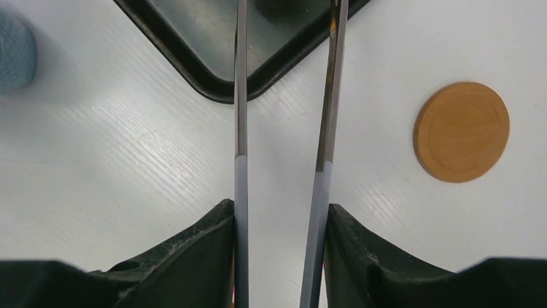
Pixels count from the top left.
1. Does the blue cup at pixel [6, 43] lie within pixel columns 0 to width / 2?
yes
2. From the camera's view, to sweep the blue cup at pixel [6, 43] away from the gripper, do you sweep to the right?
no
